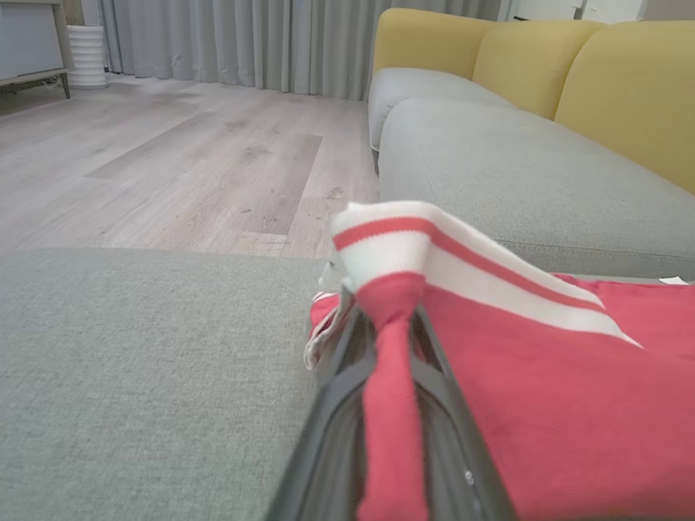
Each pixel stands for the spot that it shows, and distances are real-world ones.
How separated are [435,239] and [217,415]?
0.141 meters

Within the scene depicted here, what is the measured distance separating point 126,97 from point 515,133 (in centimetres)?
254.0

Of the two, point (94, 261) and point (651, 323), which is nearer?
point (651, 323)

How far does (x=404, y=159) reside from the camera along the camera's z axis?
2.993 ft

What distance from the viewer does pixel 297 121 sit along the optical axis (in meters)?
2.514

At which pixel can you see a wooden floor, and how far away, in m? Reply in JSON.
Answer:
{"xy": [100, 160], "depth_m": 1.632}

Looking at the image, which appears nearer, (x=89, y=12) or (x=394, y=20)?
(x=394, y=20)

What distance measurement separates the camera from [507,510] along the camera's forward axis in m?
0.055

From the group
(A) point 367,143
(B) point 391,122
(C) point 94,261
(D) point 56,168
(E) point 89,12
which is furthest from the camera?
(E) point 89,12

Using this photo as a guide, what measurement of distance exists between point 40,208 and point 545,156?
4.379 ft

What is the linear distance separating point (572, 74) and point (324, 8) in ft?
7.871

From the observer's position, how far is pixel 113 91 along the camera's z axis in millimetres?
2790

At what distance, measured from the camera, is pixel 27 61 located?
2134 mm

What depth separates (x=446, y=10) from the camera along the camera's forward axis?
3.149 meters

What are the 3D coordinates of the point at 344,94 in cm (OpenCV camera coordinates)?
(-2.3, -136.0, 345.8)

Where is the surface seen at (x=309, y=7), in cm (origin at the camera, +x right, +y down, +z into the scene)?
(-28.2, -190.5, 318.4)

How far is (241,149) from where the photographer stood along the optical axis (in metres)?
1.907

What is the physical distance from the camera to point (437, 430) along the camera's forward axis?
68mm
